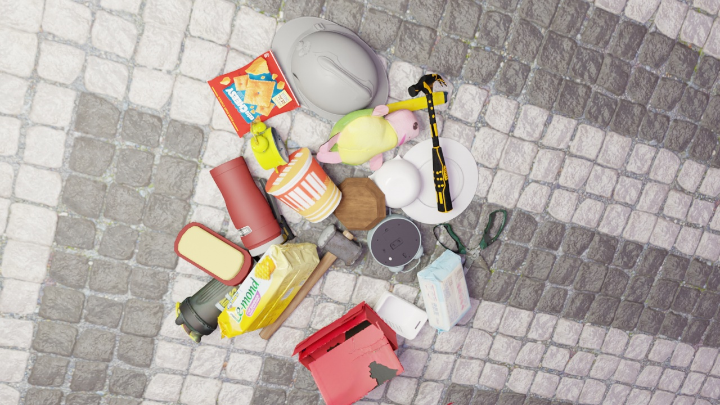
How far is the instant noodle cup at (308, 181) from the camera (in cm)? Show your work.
Edge pixels: (278, 167), (328, 216)
True span parallel to the image plane ≈ 15.0 cm
Span in the image = √((328 − 278)² + (216 − 167)²) = 70 px
Focal length ≈ 520 px
Depth = focal length × true span ÷ span in the image = 520 × 15.0 ÷ 70 = 111.4 cm
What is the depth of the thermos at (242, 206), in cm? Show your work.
Edge pixels: (223, 163), (266, 250)
True span parallel to the image plane ≈ 20.6 cm
Span in the image = √((266 − 223)² + (250 − 163)²) = 97 px
Depth = focal length × true span ÷ span in the image = 520 × 20.6 ÷ 97 = 110.4 cm
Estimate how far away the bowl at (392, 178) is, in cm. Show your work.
Edge pixels: (386, 161), (411, 203)
True span parallel to the image plane ≈ 11.0 cm
Span in the image = √((411 − 386)² + (203 − 161)²) = 49 px
Depth = focal length × true span ÷ span in the image = 520 × 11.0 ÷ 49 = 116.7 cm
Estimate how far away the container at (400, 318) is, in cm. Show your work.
Edge pixels: (377, 301), (421, 329)
True span parallel to the image plane ≈ 12.7 cm
Span in the image = √((421 − 377)² + (329 − 301)²) = 52 px
Depth = focal length × true span ÷ span in the image = 520 × 12.7 ÷ 52 = 127.0 cm
